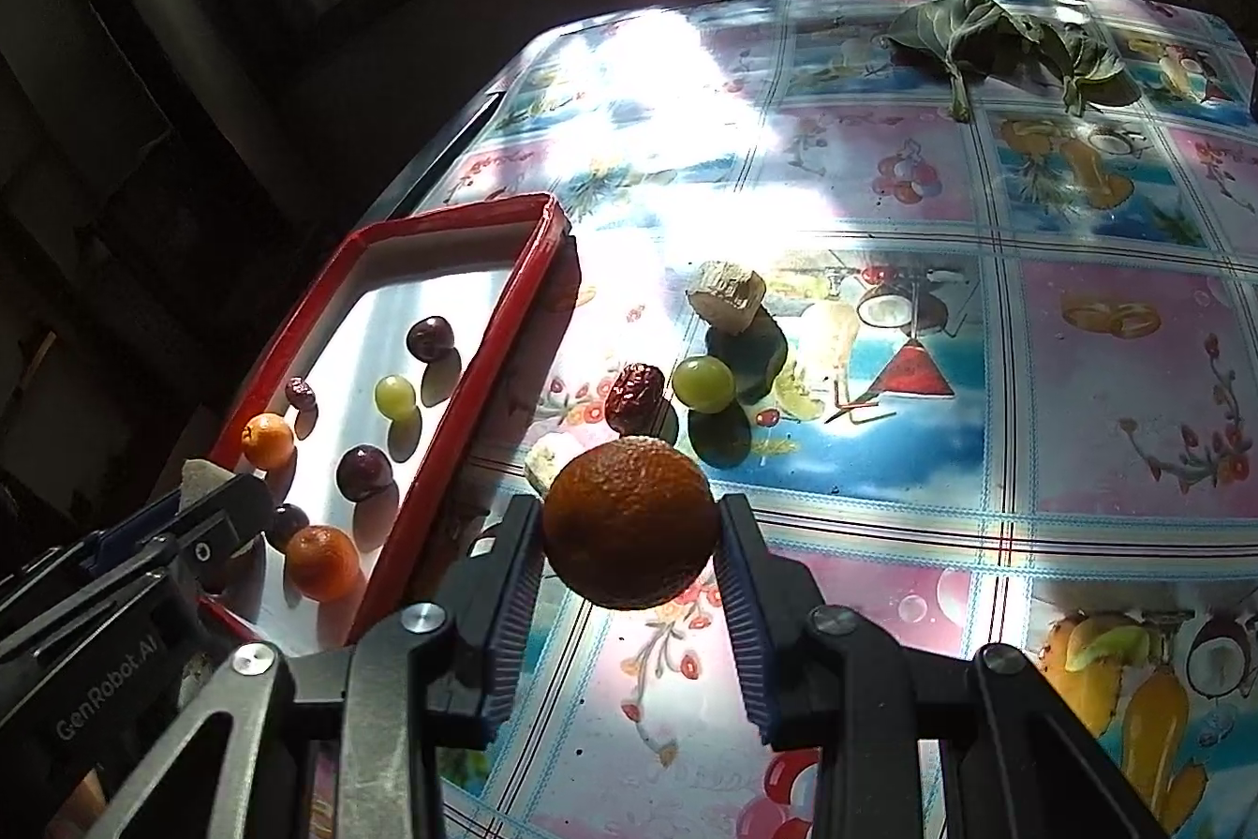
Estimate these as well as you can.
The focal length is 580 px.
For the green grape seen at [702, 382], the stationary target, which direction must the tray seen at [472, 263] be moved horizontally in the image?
right

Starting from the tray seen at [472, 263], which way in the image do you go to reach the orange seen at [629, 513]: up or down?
down

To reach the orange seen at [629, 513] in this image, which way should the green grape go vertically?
down

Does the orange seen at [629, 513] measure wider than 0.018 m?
Yep.

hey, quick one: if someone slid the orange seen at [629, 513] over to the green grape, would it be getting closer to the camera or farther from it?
farther

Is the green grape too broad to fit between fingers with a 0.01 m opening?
Yep.

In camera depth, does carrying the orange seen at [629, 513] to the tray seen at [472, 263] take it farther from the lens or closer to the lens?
farther

